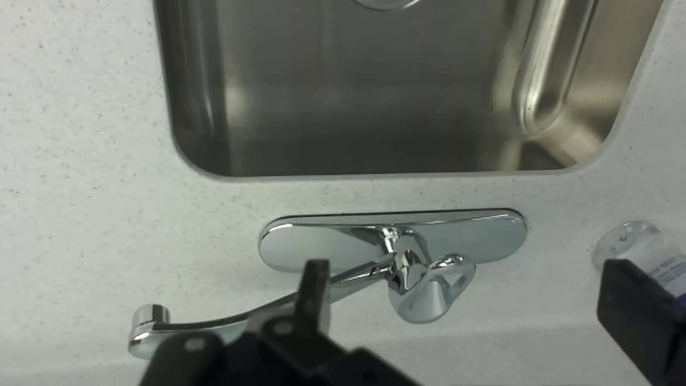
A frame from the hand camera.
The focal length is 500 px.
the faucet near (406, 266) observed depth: 0.413 m
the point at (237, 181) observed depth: 0.421 m
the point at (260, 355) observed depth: 0.111 m
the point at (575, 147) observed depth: 0.503 m
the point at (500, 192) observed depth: 0.464 m
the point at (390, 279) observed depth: 0.410 m
